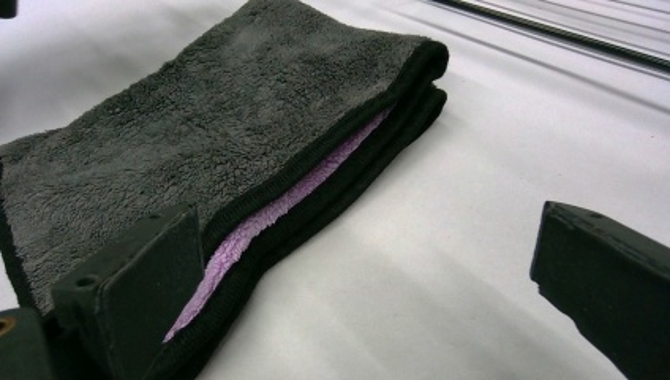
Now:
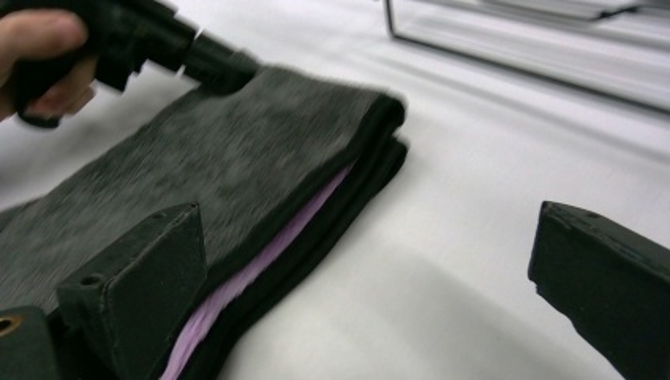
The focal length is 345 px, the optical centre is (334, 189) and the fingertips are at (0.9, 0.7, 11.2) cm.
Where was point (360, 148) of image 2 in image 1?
[400, 94]
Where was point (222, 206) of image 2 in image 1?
[252, 143]
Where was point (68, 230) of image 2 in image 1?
[92, 159]
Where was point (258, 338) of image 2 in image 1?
[285, 275]
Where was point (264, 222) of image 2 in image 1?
[299, 157]
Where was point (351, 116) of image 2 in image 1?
[391, 62]
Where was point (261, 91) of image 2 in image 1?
[294, 36]
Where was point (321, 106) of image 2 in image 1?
[359, 52]
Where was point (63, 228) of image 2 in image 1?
[87, 157]
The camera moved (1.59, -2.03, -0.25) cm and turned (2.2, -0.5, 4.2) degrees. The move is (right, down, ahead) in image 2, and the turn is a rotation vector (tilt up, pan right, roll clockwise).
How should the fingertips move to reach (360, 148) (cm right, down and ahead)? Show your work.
Same point in image 1: (400, 94)
Lens distortion: small
Corrected for the turn = (400, 94) rotated by (-2.2, 0.5, -4.2) degrees = (396, 103)
Disparity in y = 103 - 148 = -45 px
Pixels from centre = 103 - 189 = -86 px
Depth = (focal length * move down - pixels from centre * move ahead) / disparity = (345 * (-2.03) - (-86) * (-0.25)) / (-45) = (-700.35 - 21.5) / (-45) = -721.85 / (-45) = 16.0 cm
Right of the camera = (x - centre x) * depth / focal length = (360 - 334) * 16.0 / 345 = 1.2 cm
Down from the camera = (y - centre y) * depth / focal length = (148 - 189) * 16.0 / 345 = -1.9 cm
From the fingertips = (right, down, depth) - fingertips = (1.2, -1.9, 16.0) - (0.9, 0.7, 11.2) = (0.3, -2.6, 4.8) cm
Is that point where the fingertips would close? no
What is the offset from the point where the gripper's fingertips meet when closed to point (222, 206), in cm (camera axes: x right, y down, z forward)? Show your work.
Same point in image 1: (252, 143)
Lens distortion: small
Corrected for the turn = (252, 143) rotated by (-2.2, 0.5, -4.2) degrees = (253, 162)
Disparity in y = 162 - 206 = -44 px
Pixels from centre = 162 - 189 = -27 px
Depth = (focal length * move down - pixels from centre * move ahead) / disparity = (345 * (-2.03) - (-27) * (-0.25)) / (-44) = (-700.35 - 6.75) / (-44) = -707.1 / (-44) = 16.1 cm
Right of the camera = (x - centre x) * depth / focal length = (222 - 334) * 16.1 / 345 = -5.2 cm
Down from the camera = (y - centre y) * depth / focal length = (206 - 189) * 16.1 / 345 = 0.8 cm
From the fingertips = (right, down, depth) - fingertips = (-5.2, 0.8, 16.1) - (0.9, 0.7, 11.2) = (-6.1, 0.1, 4.9) cm
Is that point where the fingertips would close? no
